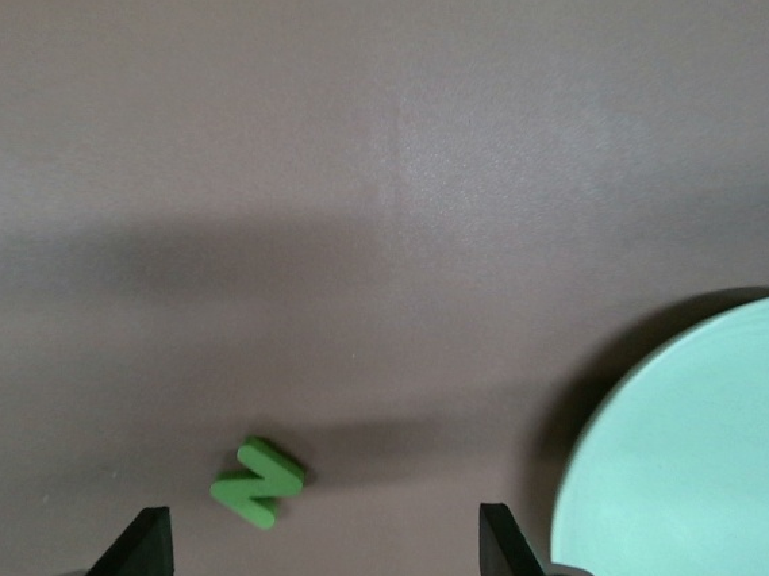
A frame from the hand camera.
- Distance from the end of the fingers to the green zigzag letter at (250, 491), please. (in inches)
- Close to 2.8 inches.
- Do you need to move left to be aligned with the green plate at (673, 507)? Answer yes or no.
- No
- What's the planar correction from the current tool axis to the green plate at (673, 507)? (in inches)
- It's 6.0 inches right and 1.2 inches down in the gripper's frame.
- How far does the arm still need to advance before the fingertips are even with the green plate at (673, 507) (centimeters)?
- 6.4 centimeters forward.
